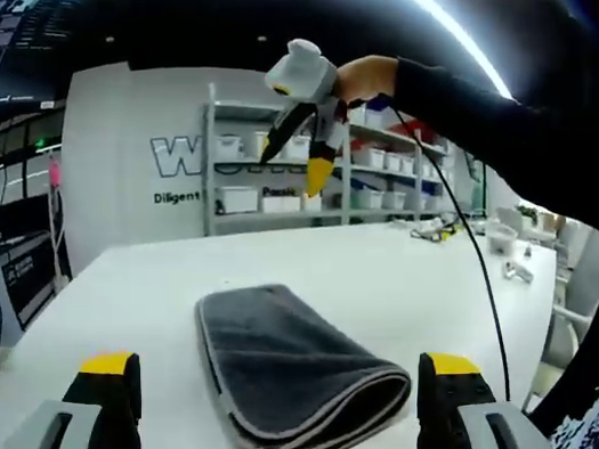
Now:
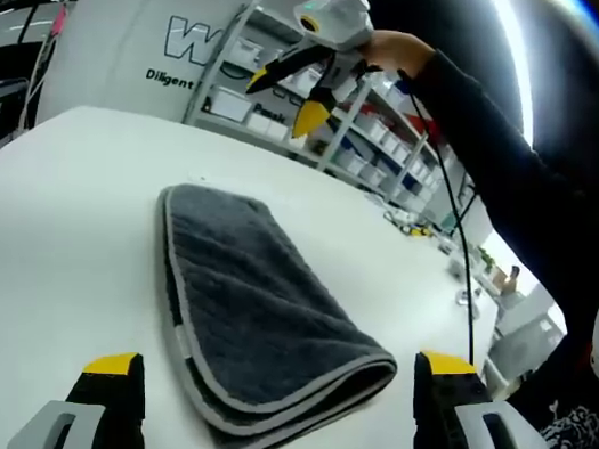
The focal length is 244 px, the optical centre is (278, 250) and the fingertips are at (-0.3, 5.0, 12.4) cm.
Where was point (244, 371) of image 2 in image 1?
[268, 411]
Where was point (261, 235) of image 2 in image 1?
[278, 311]
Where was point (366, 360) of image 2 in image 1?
[369, 378]
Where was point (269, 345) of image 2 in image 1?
[287, 389]
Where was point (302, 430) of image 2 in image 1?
[329, 448]
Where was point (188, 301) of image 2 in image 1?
[223, 376]
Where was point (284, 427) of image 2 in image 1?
[307, 447]
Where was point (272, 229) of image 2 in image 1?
[289, 302]
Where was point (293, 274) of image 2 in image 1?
[307, 331]
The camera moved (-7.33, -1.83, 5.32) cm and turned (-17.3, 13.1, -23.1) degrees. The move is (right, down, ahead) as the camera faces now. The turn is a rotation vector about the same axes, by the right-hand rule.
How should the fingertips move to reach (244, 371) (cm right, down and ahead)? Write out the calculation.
Same point in image 1: (268, 411)
Lens distortion: too large to triangulate
Estimated depth ≈ 14.8 cm
Right of the camera ≈ -2.3 cm
Down from the camera ≈ 8.1 cm
Offset = (right, down, depth) − fingertips = (-2.3, 8.1, 14.8) − (-0.3, 5.0, 12.4) = (-2.0, 3.1, 2.4) cm
Between the fingers? no
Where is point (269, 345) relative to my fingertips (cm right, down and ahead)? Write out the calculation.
Same point in image 1: (287, 389)
Lens distortion: too large to triangulate
Estimated depth ≈ 17.4 cm
Right of the camera ≈ -0.6 cm
Down from the camera ≈ 7.2 cm
Offset = (right, down, depth) − fingertips = (-0.6, 7.2, 17.4) − (-0.3, 5.0, 12.4) = (-0.3, 2.2, 5.0) cm
Between the fingers? no
